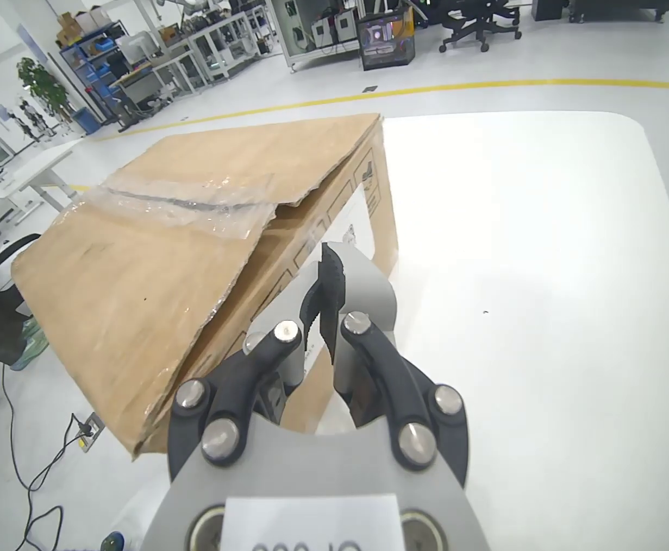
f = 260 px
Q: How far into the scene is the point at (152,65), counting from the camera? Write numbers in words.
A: Three hundred ninety centimetres.
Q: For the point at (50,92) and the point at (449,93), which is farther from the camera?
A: The point at (50,92).
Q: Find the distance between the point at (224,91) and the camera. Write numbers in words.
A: Three hundred fifty-seven centimetres.
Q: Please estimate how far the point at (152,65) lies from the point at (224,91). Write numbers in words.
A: One hundred seventy-one centimetres.
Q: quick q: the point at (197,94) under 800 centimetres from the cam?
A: Yep.
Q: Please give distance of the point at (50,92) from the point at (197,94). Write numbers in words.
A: Three hundred nineteen centimetres.
